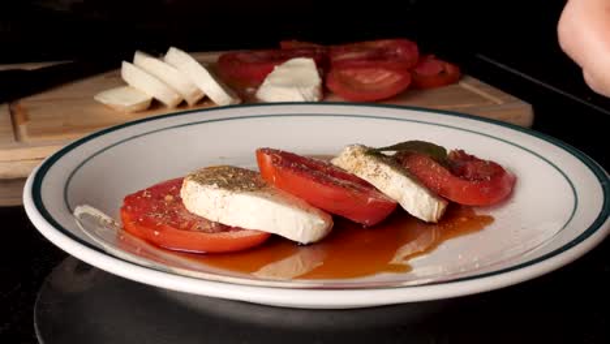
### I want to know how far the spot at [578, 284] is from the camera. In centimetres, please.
~63.9 centimetres

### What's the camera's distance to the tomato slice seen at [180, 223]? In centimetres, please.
~63.3 centimetres

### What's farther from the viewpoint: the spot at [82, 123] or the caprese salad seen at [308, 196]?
the spot at [82, 123]

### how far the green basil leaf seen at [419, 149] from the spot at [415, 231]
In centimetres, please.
~4.1 centimetres

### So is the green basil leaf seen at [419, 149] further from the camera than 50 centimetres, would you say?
yep

